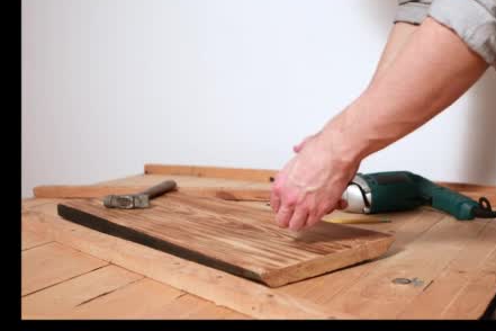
For this image, determine the depth of the hammer. Give it in metres. -> Its depth is about 1.81 m.
For this image, determine the depth of the power drill. Give it in metres. -> Its depth is about 2.01 m.
For this image, determine the depth of the weathered wooden plank at <234, 238>. Give it in metres. -> Its depth is about 1.60 m.
For this image, determine the depth of the shirt cuff at <479, 29>. Give it in metres. -> Its depth is about 1.26 m.
how long the weathered wooden plank at <234, 238> in real life
Give it in metres. -> 0.57 m.
